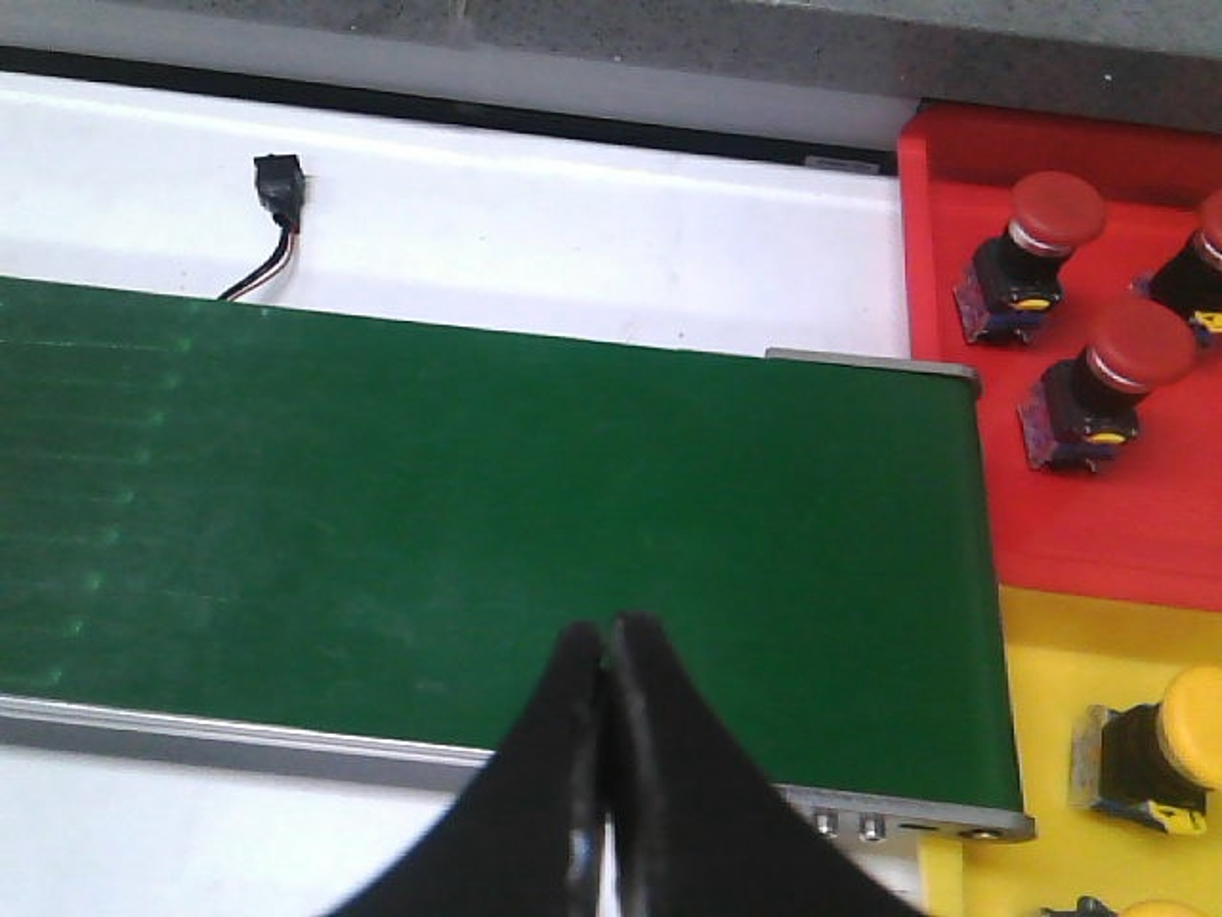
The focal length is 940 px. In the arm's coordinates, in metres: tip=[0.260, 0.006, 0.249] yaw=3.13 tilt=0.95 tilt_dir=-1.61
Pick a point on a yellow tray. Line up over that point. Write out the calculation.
Yellow tray: pixel (1079, 650)
Spot straight below the gripper: (615, 897)
Gap right in the image: about 0.177 m
Gap up in the image: about 0.090 m
Image right, in the arm's axes = (cos(yaw), sin(yaw)) = (cos(3.13), sin(3.13)) = (-1.000, 0.012)
Image up, in the arm's axes = (-sin(yaw), cos(yaw)) = (-0.012, -1.000)
Move = gap right * image right + gap up * image up = 0.177 * (-1.000, 0.012) + 0.090 * (-0.012, -1.000) = (-0.178, -0.088) m
New position = tip + move = (0.260, 0.006) + (-0.178, -0.088) = (0.082, -0.082) m
Length of the move = sqrt((-0.178)^2 + (-0.088)^2) = 0.199 m
Already lined up (within 0.02 m)? 0.199 >= 0.02, so no
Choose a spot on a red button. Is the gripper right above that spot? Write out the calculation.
Red button: pixel (1058, 209)
Spot straight below the gripper: (615, 897)
Gap right in the image: about 0.178 m
Gap up in the image: about 0.239 m
Image right, in the arm's axes = (cos(yaw), sin(yaw)) = (cos(3.13), sin(3.13)) = (-1.000, 0.012)
Image up, in the arm's axes = (-sin(yaw), cos(yaw)) = (-0.012, -1.000)
Move = gap right * image right + gap up * image up = 0.178 * (-1.000, 0.012) + 0.239 * (-0.012, -1.000) = (-0.181, -0.237) m
New position = tip + move = (0.260, 0.006) + (-0.181, -0.237) = (0.079, -0.231) m
Length of the move = sqrt((-0.181)^2 + (-0.237)^2) = 0.298 m
Lined up (within 0.02 m)? 0.298 >= 0.02, so no
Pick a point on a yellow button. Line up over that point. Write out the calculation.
Yellow button: pixel (1190, 715)
Spot straight below the gripper: (615, 897)
Gap right in the image: about 0.168 m
Gap up in the image: about 0.045 m
Image right, in the arm's axes = (cos(yaw), sin(yaw)) = (cos(3.13), sin(3.13)) = (-1.000, 0.012)
Image up, in the arm's axes = (-sin(yaw), cos(yaw)) = (-0.012, -1.000)
Move = gap right * image right + gap up * image up = 0.168 * (-1.000, 0.012) + 0.045 * (-0.012, -1.000) = (-0.169, -0.043) m
New position = tip + move = (0.260, 0.006) + (-0.169, -0.043) = (0.091, -0.037) m
Length of the move = sqrt((-0.169)^2 + (-0.043)^2) = 0.174 m
Already lined up (within 0.02 m)? 0.174 >= 0.02, so no
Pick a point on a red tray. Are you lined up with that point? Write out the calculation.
Red tray: pixel (1135, 530)
Spot straight below the gripper: (615, 897)
Gap right in the image: about 0.214 m
Gap up in the image: about 0.140 m
Image right, in the arm's axes = (cos(yaw), sin(yaw)) = (cos(3.13), sin(3.13)) = (-1.000, 0.012)
Image up, in the arm's axes = (-sin(yaw), cos(yaw)) = (-0.012, -1.000)
Move = gap right * image right + gap up * image up = 0.214 * (-1.000, 0.012) + 0.140 * (-0.012, -1.000) = (-0.216, -0.137) m
New position = tip + move = (0.260, 0.006) + (-0.216, -0.137) = (0.044, -0.131) m
Length of the move = sqrt((-0.216)^2 + (-0.137)^2) = 0.256 m
Lined up (within 0.02 m)? 0.256 >= 0.02, so no
